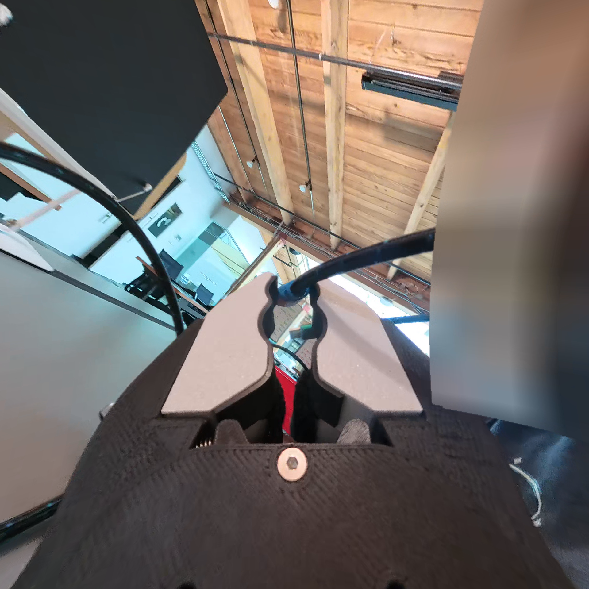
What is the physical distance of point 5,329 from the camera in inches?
8.25

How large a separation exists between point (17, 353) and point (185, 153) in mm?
539

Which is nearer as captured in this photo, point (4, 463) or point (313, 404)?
point (313, 404)

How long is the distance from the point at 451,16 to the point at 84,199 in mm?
4936

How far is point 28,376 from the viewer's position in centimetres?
18.2

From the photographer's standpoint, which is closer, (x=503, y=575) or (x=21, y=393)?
(x=503, y=575)

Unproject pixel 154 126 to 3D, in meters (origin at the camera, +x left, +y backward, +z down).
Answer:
(0.282, -0.497, -0.338)

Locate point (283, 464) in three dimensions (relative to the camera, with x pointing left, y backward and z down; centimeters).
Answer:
(0.2, -5.0, 3.5)

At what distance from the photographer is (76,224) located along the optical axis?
396.9 centimetres

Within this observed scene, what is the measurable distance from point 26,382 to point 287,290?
204 mm

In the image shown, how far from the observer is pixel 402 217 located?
352.6 centimetres

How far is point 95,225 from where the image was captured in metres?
4.17

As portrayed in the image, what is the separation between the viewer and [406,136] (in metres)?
2.62

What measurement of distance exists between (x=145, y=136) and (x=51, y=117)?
0.15 m

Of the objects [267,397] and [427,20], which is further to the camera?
[427,20]

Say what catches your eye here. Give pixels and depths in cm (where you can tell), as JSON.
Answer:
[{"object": "black HDMI cable", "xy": [360, 255]}, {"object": "black panel", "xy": [95, 79], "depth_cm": 39.4}, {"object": "grey table", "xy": [48, 366], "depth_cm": 20.6}]

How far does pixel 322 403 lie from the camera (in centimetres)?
7.2

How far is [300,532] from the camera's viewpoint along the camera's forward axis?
0.04 m
